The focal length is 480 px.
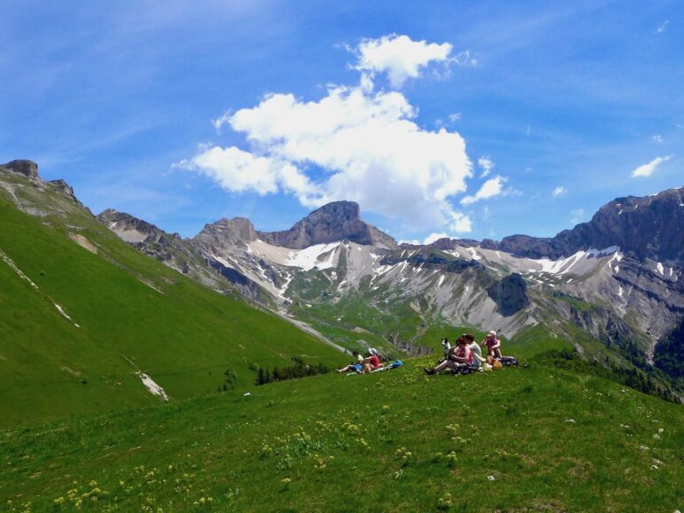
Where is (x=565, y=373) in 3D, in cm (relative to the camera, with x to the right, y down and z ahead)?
(1378, 735, 3143)

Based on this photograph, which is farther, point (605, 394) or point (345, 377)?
point (345, 377)

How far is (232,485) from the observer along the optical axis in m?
19.1

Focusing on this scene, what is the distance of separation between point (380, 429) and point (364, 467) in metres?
4.76

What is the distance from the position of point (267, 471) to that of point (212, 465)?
13.0 ft

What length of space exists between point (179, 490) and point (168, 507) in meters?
1.71

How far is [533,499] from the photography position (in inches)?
586

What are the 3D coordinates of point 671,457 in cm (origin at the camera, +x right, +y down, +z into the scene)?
(1134, 700, 1786)

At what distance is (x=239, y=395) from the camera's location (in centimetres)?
4054

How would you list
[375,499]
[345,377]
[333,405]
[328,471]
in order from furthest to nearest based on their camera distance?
[345,377] → [333,405] → [328,471] → [375,499]

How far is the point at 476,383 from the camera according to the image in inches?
1207

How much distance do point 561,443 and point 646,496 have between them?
4.04 m

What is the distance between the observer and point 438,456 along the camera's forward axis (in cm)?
1854

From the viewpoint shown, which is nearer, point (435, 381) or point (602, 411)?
point (602, 411)

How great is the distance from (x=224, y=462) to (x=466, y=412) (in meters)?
11.9

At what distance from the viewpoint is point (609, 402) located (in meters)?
23.9

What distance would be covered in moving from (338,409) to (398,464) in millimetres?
11387

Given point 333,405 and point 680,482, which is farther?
point 333,405

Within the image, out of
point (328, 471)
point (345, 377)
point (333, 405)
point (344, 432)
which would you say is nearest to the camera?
point (328, 471)

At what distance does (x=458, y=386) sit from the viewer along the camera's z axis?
3067cm

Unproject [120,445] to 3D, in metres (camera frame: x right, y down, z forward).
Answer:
(-14.39, 12.37, 30.14)

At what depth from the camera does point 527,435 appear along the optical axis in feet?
65.3

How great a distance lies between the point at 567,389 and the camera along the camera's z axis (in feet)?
80.9
